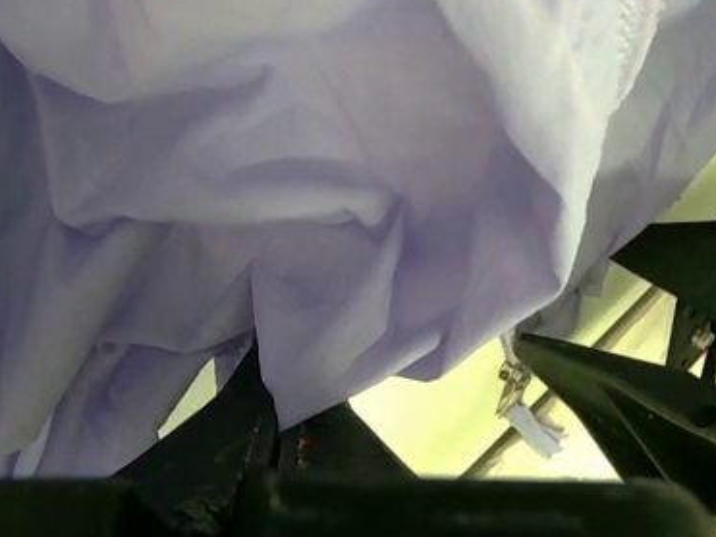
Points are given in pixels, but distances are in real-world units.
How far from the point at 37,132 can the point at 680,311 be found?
33.3 centimetres

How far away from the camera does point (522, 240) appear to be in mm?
117

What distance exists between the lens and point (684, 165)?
0.286 metres

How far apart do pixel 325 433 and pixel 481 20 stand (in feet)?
0.190

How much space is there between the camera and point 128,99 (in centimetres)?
12.9

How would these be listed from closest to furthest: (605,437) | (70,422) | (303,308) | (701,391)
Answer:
1. (303,308)
2. (70,422)
3. (701,391)
4. (605,437)

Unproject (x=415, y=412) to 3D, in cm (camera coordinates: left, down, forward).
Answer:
(-1.9, 4.8, 25.6)

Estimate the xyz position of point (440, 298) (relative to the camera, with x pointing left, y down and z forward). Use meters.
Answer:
(-0.013, 0.005, 0.122)

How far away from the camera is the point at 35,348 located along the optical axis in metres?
0.137

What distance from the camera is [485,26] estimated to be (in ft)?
0.334

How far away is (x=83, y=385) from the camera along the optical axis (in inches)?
5.89

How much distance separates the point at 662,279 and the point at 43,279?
0.746 ft

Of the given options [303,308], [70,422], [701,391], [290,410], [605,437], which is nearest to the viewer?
[290,410]

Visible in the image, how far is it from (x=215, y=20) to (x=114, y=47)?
0.060 ft

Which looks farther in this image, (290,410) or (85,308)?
(85,308)

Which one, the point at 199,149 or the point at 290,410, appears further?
the point at 199,149

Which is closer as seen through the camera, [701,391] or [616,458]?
[701,391]

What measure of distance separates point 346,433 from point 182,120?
0.211 feet

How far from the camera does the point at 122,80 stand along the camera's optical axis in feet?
0.413

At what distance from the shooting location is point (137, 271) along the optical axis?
144mm

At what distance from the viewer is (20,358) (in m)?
0.136

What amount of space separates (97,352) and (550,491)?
13.1 centimetres

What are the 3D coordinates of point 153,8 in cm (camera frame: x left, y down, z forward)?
(3.2, -4.1, 11.7)
